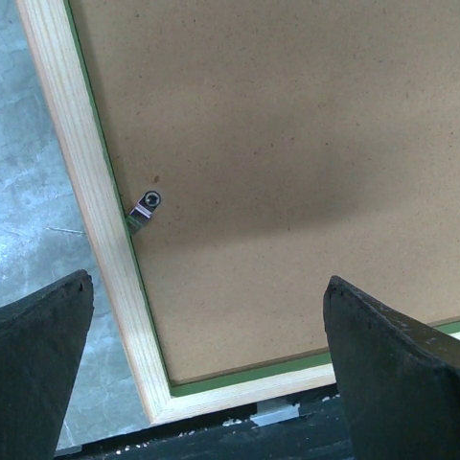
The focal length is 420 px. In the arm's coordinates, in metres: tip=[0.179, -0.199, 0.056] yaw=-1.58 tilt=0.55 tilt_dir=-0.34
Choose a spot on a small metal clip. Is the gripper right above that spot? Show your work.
Small metal clip: pixel (143, 211)
Spot straight below the gripper: (192, 234)
Error right in the picture: about -0.022 m
Error up in the picture: about 0.013 m
Picture right, in the arm's axes = (cos(yaw), sin(yaw)) = (cos(-1.58), sin(-1.58)) = (-0.009, -1.000)
Picture up, in the arm's axes = (-sin(yaw), cos(yaw)) = (1.000, -0.009)
Move = error right * picture right + error up * picture up = -0.022 * (-0.009, -1.000) + 0.013 * (1.000, -0.009) = (0.013, 0.022) m
Goal = tip + move = (0.179, -0.199) + (0.013, 0.022) = (0.192, -0.177) m
Length of the move = sqrt(0.013^2 + 0.022^2) = 0.026 m
Lined up (within 0.02 m)? 0.026 >= 0.02, so no
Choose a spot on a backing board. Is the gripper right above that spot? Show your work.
Backing board: pixel (379, 143)
Spot straight below the gripper: (192, 234)
Error right in the picture: about 0.087 m
Error up in the picture: about 0.041 m
Picture right, in the arm's axes = (cos(yaw), sin(yaw)) = (cos(-1.58), sin(-1.58)) = (-0.009, -1.000)
Picture up, in the arm's axes = (-sin(yaw), cos(yaw)) = (1.000, -0.009)
Move = error right * picture right + error up * picture up = 0.087 * (-0.009, -1.000) + 0.041 * (1.000, -0.009) = (0.040, -0.087) m
Goal = tip + move = (0.179, -0.199) + (0.040, -0.087) = (0.219, -0.286) m
Length of the move = sqrt(0.040^2 + (-0.087)^2) = 0.096 m
Lined up (within 0.02 m)? 0.096 >= 0.02, so no
